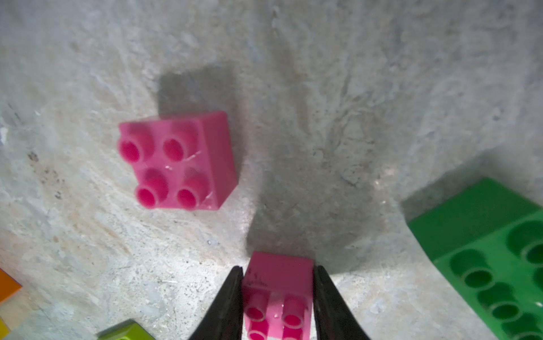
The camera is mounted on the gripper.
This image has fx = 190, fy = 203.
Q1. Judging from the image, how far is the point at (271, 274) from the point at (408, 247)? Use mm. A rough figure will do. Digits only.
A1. 63

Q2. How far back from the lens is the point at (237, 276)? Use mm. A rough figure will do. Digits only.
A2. 85

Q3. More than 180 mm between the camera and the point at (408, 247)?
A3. No.

